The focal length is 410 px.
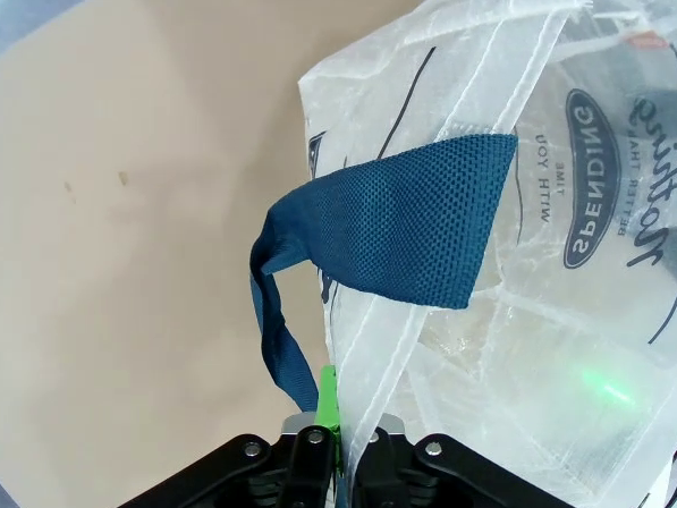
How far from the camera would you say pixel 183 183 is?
344 millimetres

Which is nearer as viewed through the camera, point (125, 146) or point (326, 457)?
point (326, 457)

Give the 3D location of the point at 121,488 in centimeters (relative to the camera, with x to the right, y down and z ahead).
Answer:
(-24.6, 25.5, 36.0)

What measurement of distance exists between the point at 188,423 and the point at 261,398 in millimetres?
81

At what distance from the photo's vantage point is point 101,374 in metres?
0.345

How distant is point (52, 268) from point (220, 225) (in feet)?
0.564

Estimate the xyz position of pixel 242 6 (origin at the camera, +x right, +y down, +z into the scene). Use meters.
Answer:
(-0.092, -0.233, 0.330)

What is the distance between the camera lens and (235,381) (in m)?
0.378

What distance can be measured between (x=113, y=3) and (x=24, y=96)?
0.123 m

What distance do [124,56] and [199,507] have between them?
37.8cm

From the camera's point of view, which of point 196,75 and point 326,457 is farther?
point 196,75

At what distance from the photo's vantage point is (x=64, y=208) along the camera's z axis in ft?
1.047

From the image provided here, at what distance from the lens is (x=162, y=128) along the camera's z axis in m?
0.333

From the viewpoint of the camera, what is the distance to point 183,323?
1.179 ft

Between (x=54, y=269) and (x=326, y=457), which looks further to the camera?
(x=54, y=269)

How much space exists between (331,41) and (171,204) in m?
0.211

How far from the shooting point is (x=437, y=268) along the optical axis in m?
0.090

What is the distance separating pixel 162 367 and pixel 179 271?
9.6 cm

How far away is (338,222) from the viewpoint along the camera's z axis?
0.378ft

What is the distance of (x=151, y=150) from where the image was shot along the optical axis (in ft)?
1.093

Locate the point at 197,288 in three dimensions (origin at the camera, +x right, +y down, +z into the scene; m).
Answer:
(-0.129, 0.030, 0.359)
